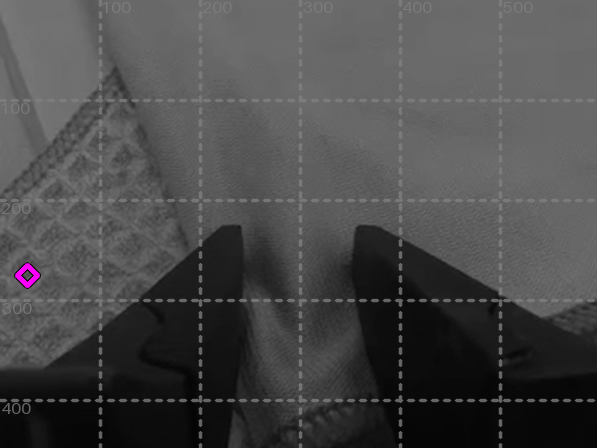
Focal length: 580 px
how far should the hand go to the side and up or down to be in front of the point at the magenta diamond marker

2.0in to the left, 0.2in down

